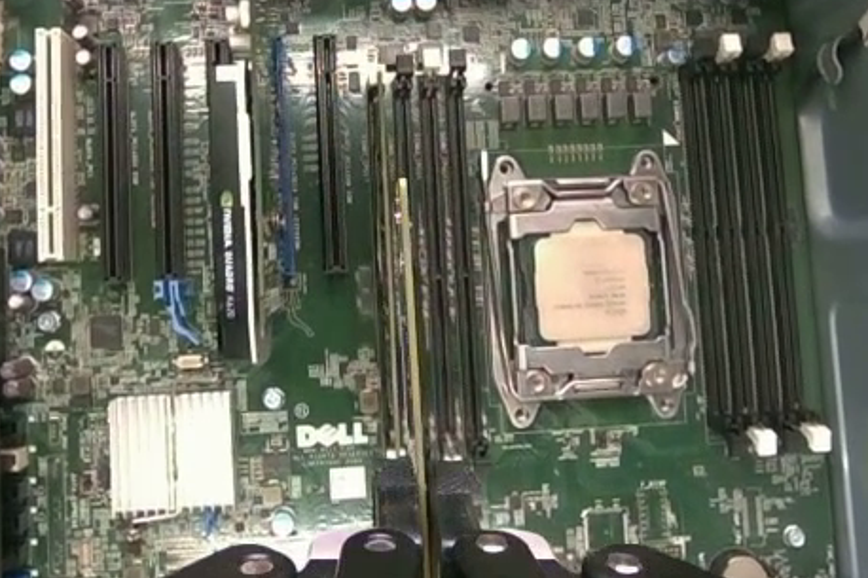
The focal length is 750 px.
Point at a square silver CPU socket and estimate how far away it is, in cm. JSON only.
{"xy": [590, 290], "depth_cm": 28.2}
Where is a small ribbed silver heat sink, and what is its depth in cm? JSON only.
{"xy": [173, 451], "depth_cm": 27.0}
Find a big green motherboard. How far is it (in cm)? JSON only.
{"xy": [342, 368], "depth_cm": 28.4}
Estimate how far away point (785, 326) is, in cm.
28.7
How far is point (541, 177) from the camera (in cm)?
29.2
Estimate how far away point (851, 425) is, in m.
0.28
